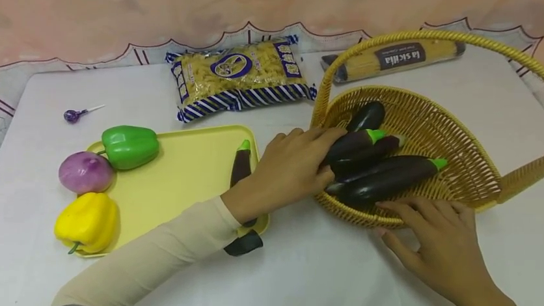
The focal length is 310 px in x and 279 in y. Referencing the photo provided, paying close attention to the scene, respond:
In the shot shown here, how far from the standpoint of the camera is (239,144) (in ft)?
1.772

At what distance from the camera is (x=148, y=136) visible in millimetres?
503

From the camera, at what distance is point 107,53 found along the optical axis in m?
0.589

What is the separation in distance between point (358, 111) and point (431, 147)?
13.1 cm

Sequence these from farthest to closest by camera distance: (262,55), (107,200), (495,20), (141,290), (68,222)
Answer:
(495,20) → (262,55) → (107,200) → (68,222) → (141,290)

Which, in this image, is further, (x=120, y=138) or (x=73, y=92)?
(x=73, y=92)

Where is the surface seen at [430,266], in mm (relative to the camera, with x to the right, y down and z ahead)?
(177, 140, 388)

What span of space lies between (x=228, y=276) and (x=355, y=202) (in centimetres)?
22.0

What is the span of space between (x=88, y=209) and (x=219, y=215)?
0.704 ft

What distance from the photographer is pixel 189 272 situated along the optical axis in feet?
1.474

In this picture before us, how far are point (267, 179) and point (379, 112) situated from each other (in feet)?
0.915

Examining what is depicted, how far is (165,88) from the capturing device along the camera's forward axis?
624 mm

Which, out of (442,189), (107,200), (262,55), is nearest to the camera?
(107,200)

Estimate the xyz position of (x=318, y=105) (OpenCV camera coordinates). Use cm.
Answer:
(6.4, -7.4, 44.2)

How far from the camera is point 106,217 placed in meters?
0.428

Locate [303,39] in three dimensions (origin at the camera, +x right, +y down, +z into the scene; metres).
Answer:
(0.065, -0.263, 0.650)

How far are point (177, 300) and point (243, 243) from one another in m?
0.155

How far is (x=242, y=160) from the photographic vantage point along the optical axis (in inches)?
20.51

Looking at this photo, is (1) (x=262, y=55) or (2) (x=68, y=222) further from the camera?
(1) (x=262, y=55)

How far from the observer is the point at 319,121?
0.481m

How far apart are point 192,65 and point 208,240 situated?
392 millimetres

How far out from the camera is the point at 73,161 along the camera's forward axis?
44.7 cm

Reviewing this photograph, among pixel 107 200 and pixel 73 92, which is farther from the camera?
pixel 73 92
